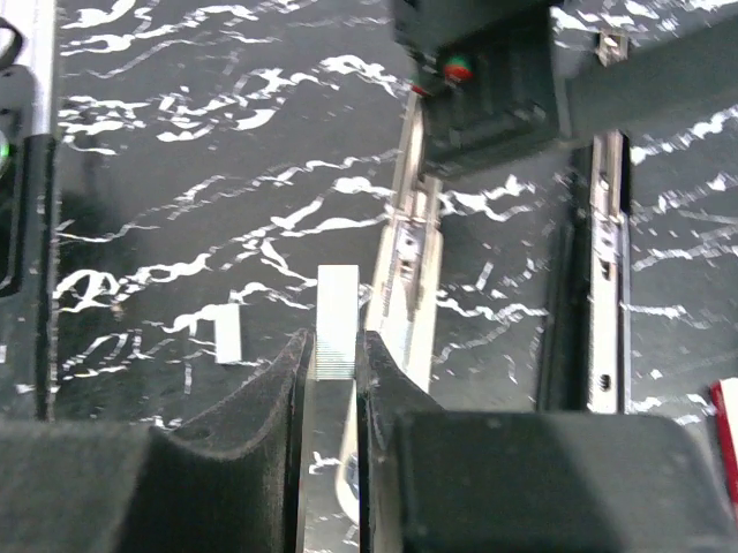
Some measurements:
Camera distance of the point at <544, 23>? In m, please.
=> 0.152 m
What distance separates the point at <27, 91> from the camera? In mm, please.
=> 363 mm
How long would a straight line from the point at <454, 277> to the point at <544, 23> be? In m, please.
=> 0.142 m
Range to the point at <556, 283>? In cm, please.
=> 26.4 cm
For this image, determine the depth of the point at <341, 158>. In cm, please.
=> 31.4 cm
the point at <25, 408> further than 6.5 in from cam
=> yep
